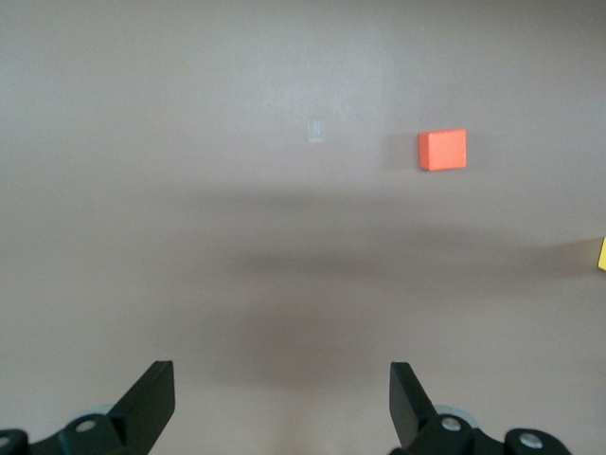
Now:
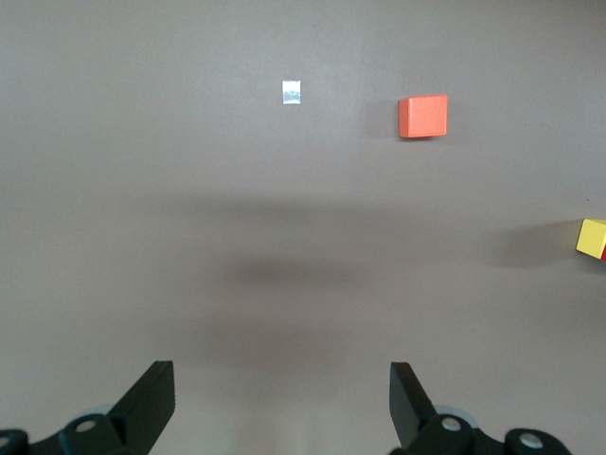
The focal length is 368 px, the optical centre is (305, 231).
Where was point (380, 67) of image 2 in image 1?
[399, 104]
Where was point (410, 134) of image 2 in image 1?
[430, 166]
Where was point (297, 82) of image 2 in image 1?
[322, 122]
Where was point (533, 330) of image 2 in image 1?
[557, 345]
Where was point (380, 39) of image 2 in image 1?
[398, 77]
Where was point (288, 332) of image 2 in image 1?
[318, 352]
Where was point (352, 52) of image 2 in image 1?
[372, 91]
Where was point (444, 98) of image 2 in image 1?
[463, 132]
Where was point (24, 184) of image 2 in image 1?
[72, 224]
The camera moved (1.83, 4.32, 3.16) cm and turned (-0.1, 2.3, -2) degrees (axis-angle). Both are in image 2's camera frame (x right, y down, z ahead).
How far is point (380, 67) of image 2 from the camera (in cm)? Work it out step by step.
Same point in image 1: (399, 104)
Lens distortion: small
With the camera's turn undone = (399, 104) rotated by (0.1, -2.3, 2) degrees = (388, 108)
Parallax in y = 108 − 67 = 41 px
Pixels from centre = 108 − 231 = -123 px
Depth = (focal length × move down − pixels from centre × move ahead) / parallax = (368 × 4.32 − (-123) × 3.16) / 41 = (1589.76 − (-388.68)) / 41 = 1978.44 / 41 = 48.3 cm
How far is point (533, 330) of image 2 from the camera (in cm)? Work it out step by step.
Same point in image 1: (557, 345)
Lens distortion: small
With the camera's turn undone = (557, 345) rotated by (0.1, -2.3, 2) degrees = (532, 350)
Parallax in y = 350 − 330 = 20 px
Pixels from centre = 350 − 231 = 119 px
Depth = (focal length × move down − pixels from centre × move ahead) / parallax = (368 × 4.32 − 119 × 3.16) / 20 = (1589.76 − 376.04) / 20 = 1213.72 / 20 = 60.7 cm
